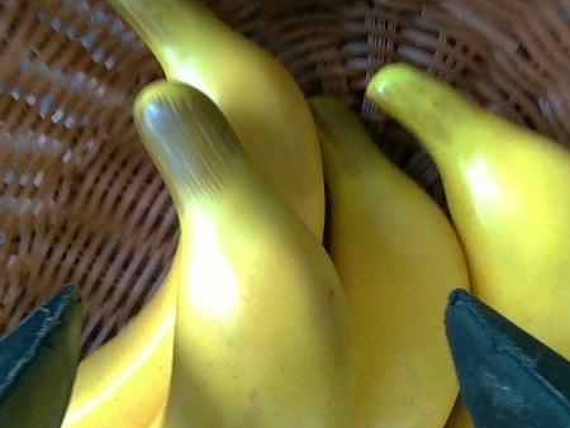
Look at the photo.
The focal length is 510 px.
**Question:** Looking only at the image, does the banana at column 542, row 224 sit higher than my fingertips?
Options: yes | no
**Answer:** yes

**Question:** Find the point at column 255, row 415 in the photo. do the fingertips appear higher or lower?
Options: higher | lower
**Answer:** higher

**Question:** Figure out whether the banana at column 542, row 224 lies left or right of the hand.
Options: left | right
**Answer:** right

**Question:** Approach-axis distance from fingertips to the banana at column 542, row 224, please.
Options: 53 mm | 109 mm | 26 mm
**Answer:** 26 mm

